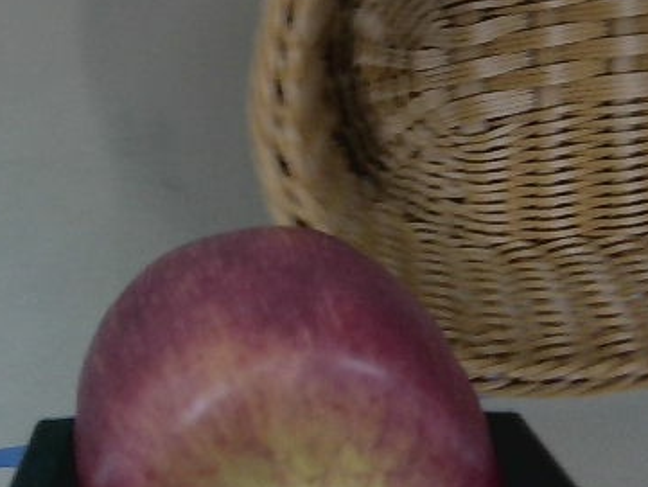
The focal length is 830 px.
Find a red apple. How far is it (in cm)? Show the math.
Pixel: (279, 423)
Edge pixels: (78, 404), (478, 404)
Apparent span = 478 - 78 = 400 px
Actual span ≈ 6.7 cm
Depth = focal length · actual span / apparent span = 830 · 6.7 / 400 = 13.9 cm
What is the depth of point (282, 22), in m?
0.282
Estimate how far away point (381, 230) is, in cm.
34.6
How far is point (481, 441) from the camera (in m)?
0.134
